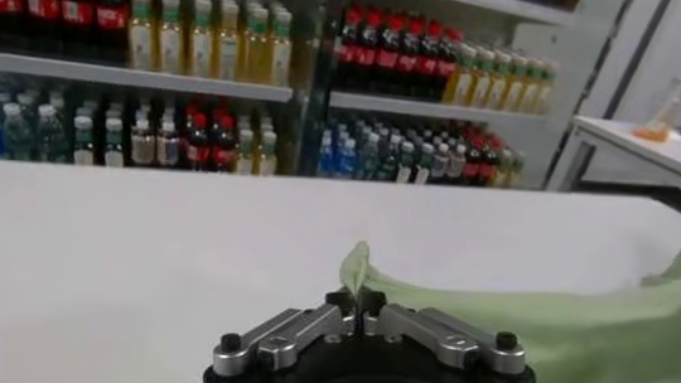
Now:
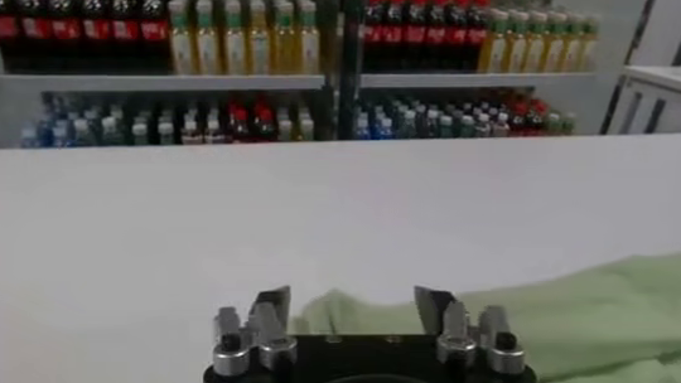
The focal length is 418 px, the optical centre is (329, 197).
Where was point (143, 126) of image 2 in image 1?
[87, 119]
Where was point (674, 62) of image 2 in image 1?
[606, 113]
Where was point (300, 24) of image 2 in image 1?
[273, 33]
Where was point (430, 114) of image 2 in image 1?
[393, 138]
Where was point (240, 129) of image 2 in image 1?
[197, 134]
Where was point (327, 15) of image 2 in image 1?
[301, 27]
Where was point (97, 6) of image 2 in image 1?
out of view
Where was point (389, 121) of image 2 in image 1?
[352, 142]
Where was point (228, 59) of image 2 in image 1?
[192, 59]
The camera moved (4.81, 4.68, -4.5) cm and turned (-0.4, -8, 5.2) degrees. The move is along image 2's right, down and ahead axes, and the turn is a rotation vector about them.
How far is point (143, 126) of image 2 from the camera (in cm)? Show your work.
In image 1: (87, 119)
Lens distortion: small
Corrected for the turn = (87, 119) rotated by (0.4, 8, -5.2) degrees = (154, 140)
Disparity in y = 140 − 126 = 14 px
Pixels from centre = 140 − 197 = -57 px
Depth = (focal length × move down − pixels from centre × move ahead) / disparity = (418 × 4.68 − (-57) × (-4.5)) / 14 = (1956.24 − 256.5) / 14 = 1699.74 / 14 = 121.4 cm
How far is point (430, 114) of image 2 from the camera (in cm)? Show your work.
In image 1: (393, 138)
Lens distortion: small
Corrected for the turn = (393, 138) rotated by (0.4, 8, -5.2) degrees = (448, 125)
Disparity in x = 448 − 430 = 18 px
Pixels from centre = 448 − 329 = 119 px
Depth = (focal length × move right − pixels from centre × move ahead) / disparity = (418 × 4.81 − 119 × (-4.5)) / 18 = (2010.58 − (-535.5)) / 18 = 2546.08 / 18 = 141.4 cm
